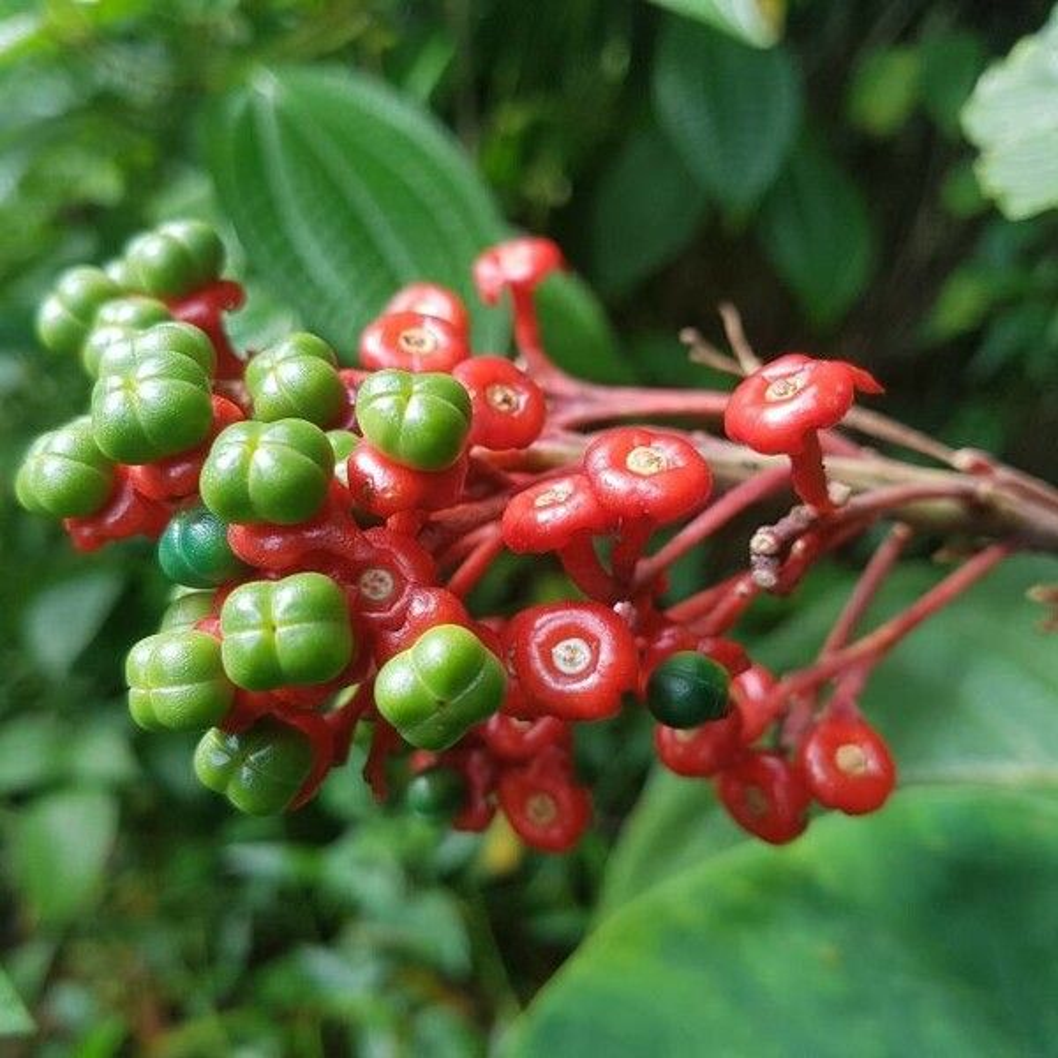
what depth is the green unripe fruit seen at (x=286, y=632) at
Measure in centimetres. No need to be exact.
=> 15 centimetres.
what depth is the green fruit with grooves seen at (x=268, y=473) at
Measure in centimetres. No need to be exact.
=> 15 centimetres.
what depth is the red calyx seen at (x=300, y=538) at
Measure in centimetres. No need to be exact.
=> 16 centimetres.
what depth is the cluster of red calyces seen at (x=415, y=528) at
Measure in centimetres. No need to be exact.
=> 16 centimetres.
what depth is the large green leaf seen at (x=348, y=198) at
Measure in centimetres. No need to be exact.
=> 25 centimetres.
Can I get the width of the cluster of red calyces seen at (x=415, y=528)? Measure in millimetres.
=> About 46 millimetres.
